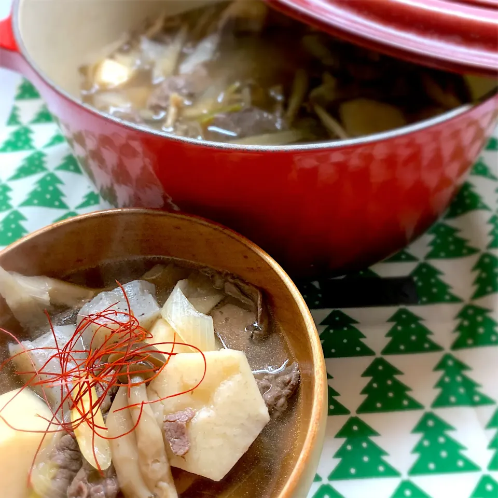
(1) Work out how far the potato chunk at (213, 409) is from the camera's viewpoint. Tell me briefly.
Solution: It's 27.0 centimetres away.
(2) How far away from the viewer does the onion slice at (88, 432) sit? Tell me briefly.
Solution: 26.7 centimetres from the camera.
(3) Please work out how wide the onion slice at (88, 432) is. Tell me briefly.
Solution: Probably around 1.1 centimetres.
